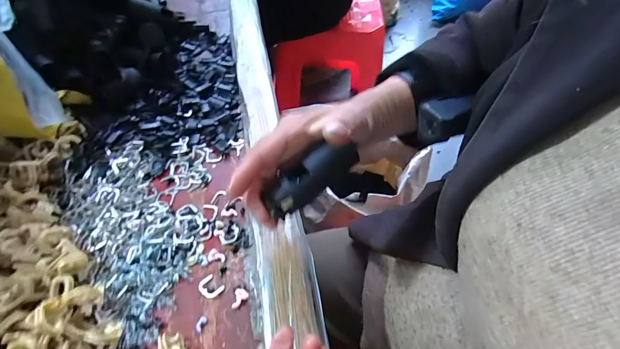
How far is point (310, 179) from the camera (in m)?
0.240
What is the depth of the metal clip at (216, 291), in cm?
30.4
